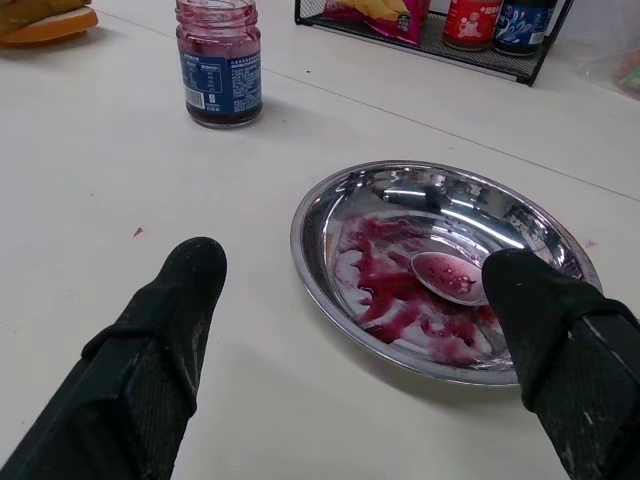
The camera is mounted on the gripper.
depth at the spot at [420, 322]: 0.17 m.
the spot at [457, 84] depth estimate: 0.40 m.
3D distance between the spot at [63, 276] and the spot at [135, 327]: 0.15 m.
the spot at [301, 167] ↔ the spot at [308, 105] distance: 0.10 m.
